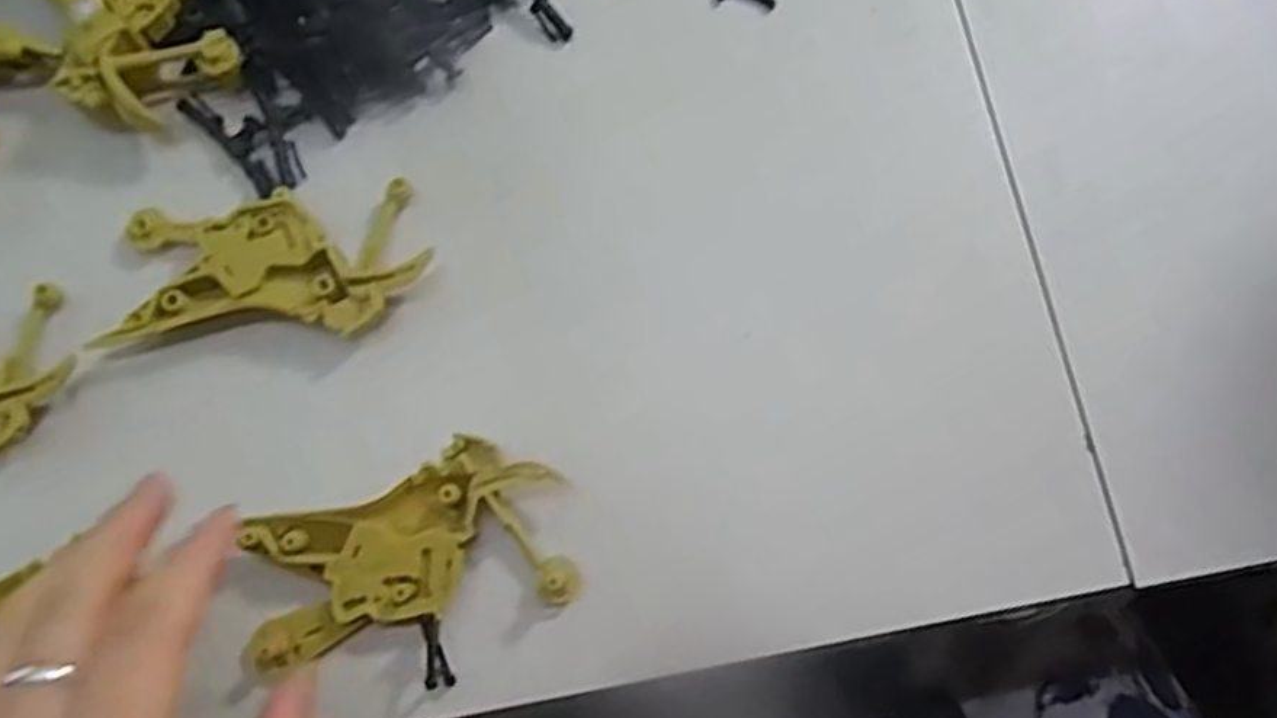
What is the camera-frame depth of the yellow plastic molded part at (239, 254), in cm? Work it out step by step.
Edges: (87, 346), (411, 187)
Physical size across the view ≈ 11.6 cm
Apparent size = √((411 - 87)² + (346 - 187)²) = 361 px
Focal length ≈ 980 px
Distance from the camera = focal length · physical size / apparent size = 980 · 11.6 / 361 = 31.5 cm
